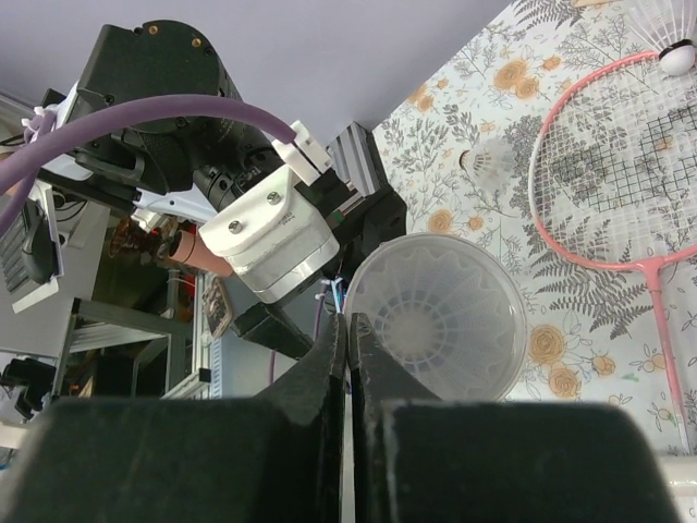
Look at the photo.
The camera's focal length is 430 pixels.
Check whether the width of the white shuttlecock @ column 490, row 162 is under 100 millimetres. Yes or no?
yes
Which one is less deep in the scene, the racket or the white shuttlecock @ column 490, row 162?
the racket
